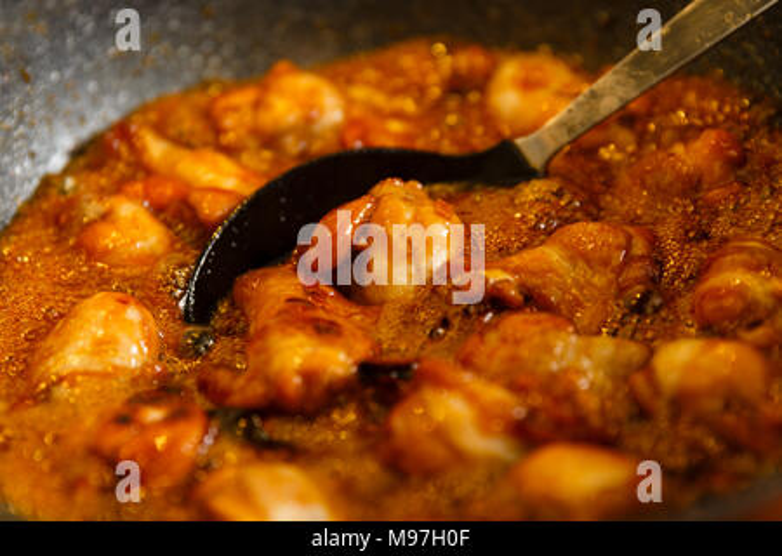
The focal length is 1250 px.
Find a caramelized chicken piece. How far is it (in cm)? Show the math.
Location: (558, 374)
Opposite edges: (470, 337), (633, 405)
Size in the image = sqrt((633 - 470)^2 + (405 - 337)^2) = 177 px
Real size ≈ 6.5 cm
Depth = focal length * real size / size in the image = 1250 * 6.5 / 177 = 45.9 cm
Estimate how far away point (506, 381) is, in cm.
46.0
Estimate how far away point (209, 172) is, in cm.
59.8
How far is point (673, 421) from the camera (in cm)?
45.0
